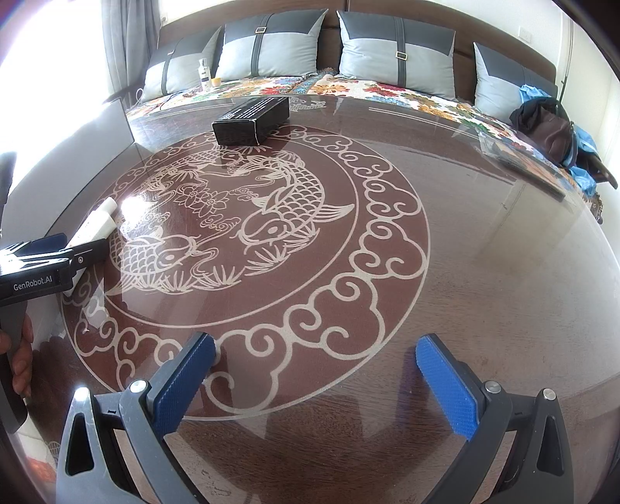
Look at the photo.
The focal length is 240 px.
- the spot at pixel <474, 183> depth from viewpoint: 20.7cm
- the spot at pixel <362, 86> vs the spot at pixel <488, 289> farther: the spot at pixel <362, 86>
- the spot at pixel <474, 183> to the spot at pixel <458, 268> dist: 13.7cm
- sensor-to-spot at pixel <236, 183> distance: 19.4cm
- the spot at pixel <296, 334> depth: 11.7cm
